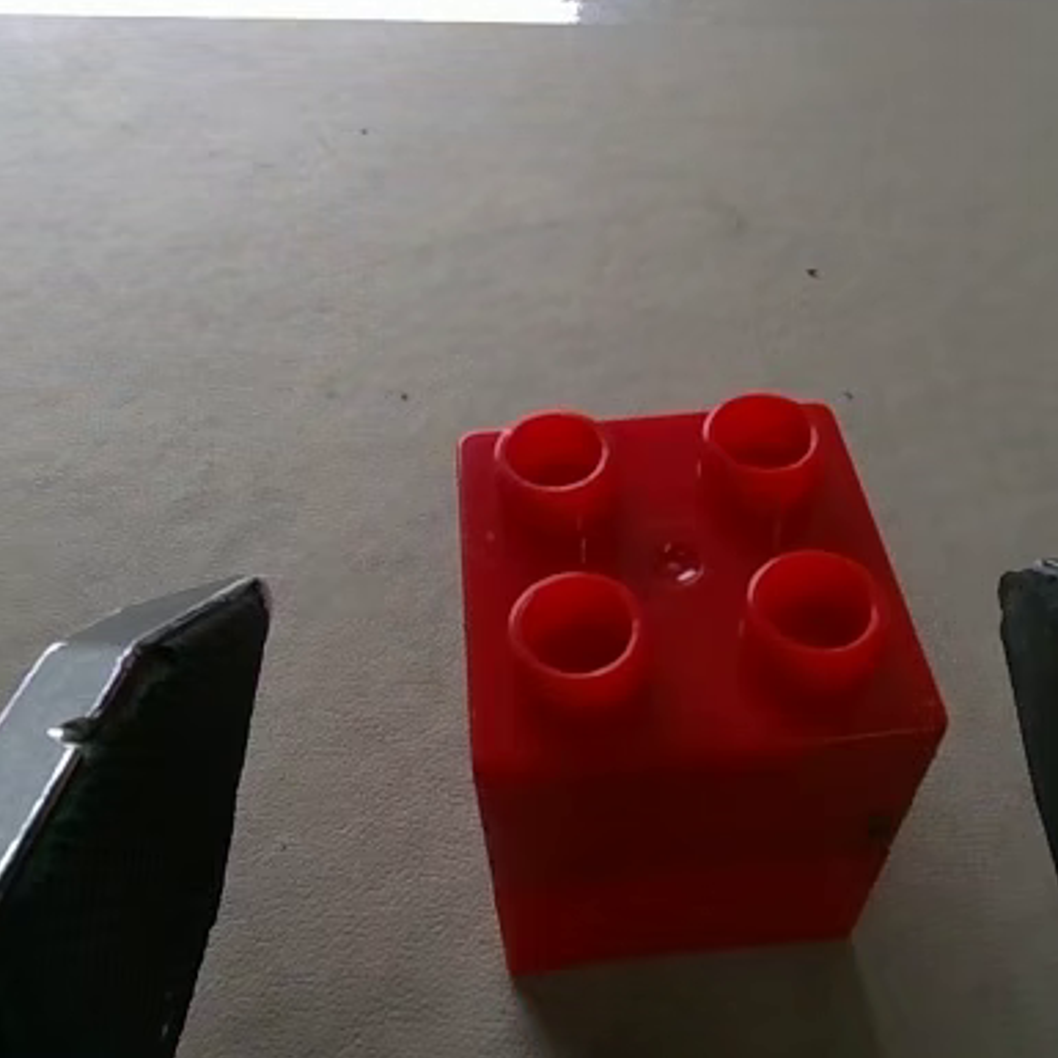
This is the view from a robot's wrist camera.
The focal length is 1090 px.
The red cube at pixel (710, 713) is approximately 0.032 m in width.
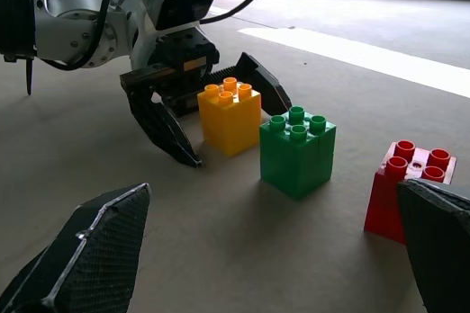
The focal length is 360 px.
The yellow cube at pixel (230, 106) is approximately 0.044 m in width.
